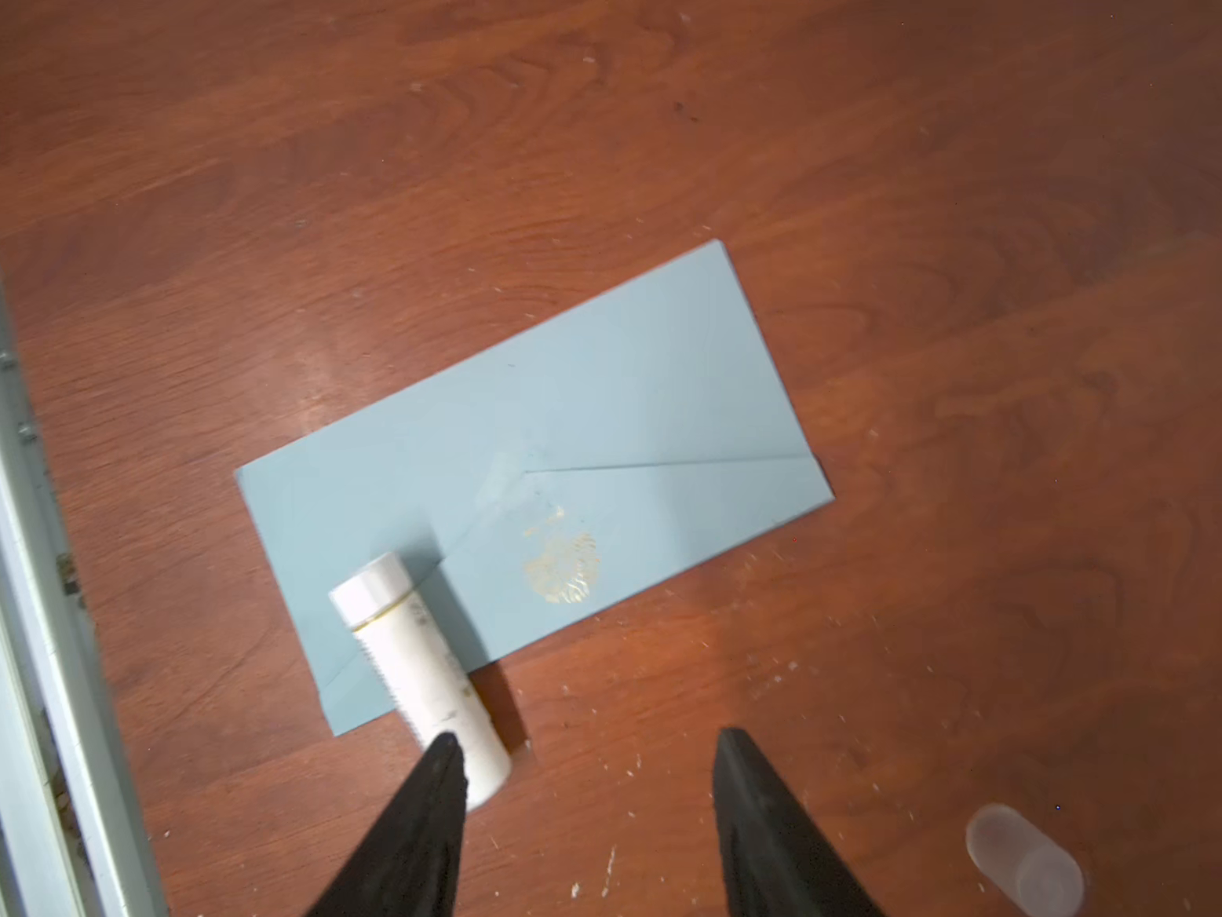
8 cm: is the light blue envelope wider than that? Answer yes or no.
Yes

Along whichever side is longest, how long is the light blue envelope, in cm? Just the number.
22.2

The light blue envelope at pixel (602, 407) from the white cylindrical stick at pixel (414, 652), distance, in cm? Just the number.
11.5

